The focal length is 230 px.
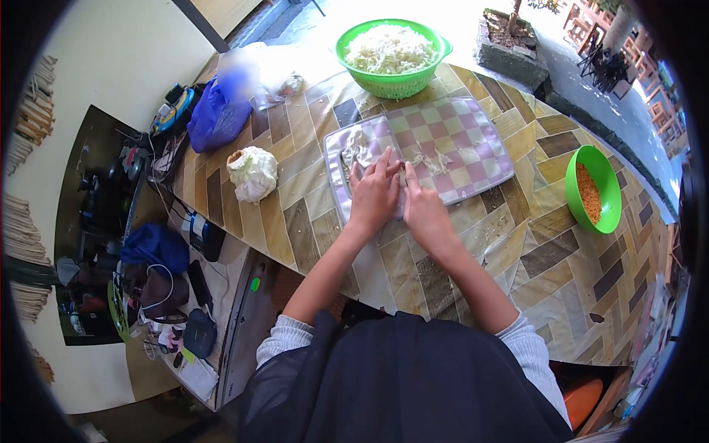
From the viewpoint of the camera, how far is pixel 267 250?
1.448 feet

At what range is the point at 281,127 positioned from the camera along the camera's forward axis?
1.652 feet

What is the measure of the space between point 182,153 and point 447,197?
768 mm

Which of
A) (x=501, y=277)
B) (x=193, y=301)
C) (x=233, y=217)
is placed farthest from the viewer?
(x=193, y=301)

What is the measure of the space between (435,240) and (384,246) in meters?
0.12

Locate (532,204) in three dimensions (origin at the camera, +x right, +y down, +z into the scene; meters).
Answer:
(0.368, -0.022, 0.357)

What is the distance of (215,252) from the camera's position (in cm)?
66.5

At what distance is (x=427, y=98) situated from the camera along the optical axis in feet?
1.45

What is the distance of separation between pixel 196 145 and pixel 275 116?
218mm

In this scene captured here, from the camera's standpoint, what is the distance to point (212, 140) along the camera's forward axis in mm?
468

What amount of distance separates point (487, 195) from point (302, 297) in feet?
1.24

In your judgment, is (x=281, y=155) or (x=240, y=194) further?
(x=281, y=155)

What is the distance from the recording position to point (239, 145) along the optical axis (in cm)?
52.0

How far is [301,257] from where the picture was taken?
16.75 inches

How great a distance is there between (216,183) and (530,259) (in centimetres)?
74.0

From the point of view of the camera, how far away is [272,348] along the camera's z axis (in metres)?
0.25

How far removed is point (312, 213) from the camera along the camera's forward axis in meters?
0.44

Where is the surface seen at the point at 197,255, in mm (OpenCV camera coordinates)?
(-576, 149, 698)

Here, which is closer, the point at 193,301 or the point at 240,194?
the point at 240,194

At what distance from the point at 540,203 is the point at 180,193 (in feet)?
3.06

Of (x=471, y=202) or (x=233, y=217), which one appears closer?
(x=471, y=202)

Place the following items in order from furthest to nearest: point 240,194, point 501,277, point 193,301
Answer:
point 193,301
point 240,194
point 501,277

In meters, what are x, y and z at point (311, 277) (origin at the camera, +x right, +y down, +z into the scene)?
(-0.065, 0.098, 0.346)
